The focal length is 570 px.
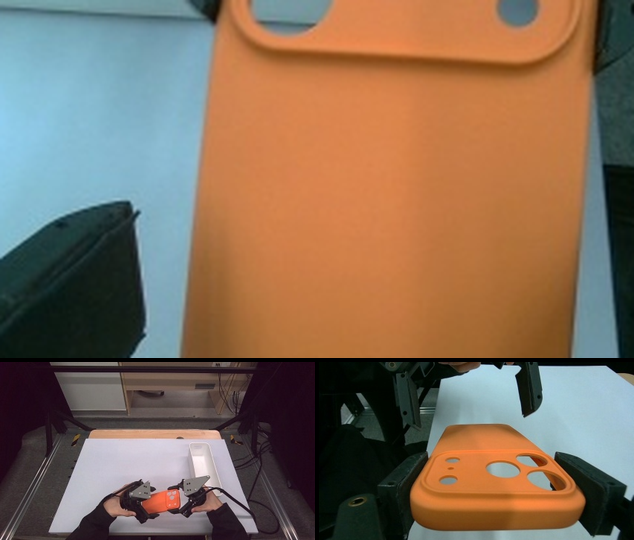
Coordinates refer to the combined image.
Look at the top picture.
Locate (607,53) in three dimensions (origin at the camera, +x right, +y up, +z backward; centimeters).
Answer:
(5.0, 2.2, -9.5)

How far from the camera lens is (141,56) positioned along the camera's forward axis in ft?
0.94

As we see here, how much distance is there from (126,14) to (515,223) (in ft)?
0.84

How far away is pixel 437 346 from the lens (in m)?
0.10

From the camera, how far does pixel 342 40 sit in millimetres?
104

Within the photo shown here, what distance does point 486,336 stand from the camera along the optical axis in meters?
0.10

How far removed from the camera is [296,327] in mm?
102

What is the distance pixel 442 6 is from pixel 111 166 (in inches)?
7.43

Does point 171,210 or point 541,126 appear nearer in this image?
point 541,126

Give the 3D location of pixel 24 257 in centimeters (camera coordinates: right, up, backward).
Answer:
(-3.9, -1.1, -7.8)

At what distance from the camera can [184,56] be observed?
0.28 m

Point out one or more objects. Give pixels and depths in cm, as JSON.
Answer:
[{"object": "case", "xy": [397, 239], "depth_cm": 10.0}]

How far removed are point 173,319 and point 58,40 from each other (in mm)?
168

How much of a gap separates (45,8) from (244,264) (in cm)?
26.1

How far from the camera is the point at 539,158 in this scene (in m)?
0.10

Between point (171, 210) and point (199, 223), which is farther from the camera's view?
point (171, 210)

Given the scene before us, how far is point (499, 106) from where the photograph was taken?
0.10m
